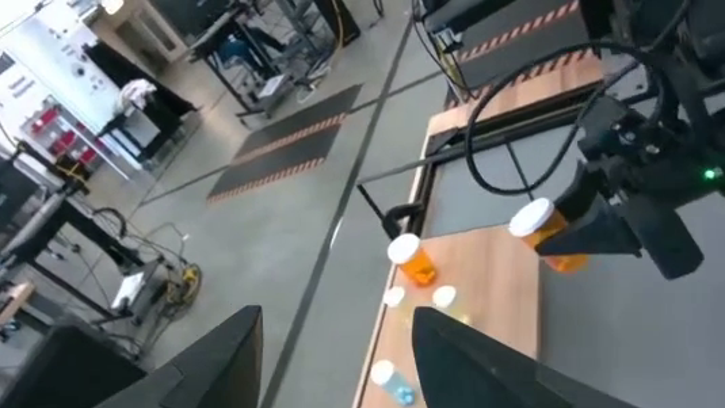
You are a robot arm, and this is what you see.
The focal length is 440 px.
If every pixel's x were replaced by width minus x, which side would the white cap at pixel (531, 217) land on, right or left?
Answer:
Left
If the camera had to dodge the white cap at pixel (531, 217), which way should it dodge, left or right?
Answer:
Left
